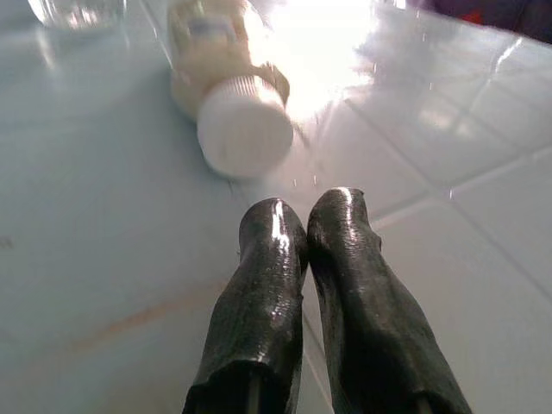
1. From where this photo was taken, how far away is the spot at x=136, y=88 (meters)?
0.192 meters
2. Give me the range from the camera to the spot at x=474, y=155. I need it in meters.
0.214 meters
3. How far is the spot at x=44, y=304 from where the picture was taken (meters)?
0.095 meters
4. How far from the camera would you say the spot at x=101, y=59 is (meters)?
0.210 meters
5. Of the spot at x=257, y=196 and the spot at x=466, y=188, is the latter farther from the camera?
Yes
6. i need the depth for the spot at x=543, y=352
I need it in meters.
0.116 meters
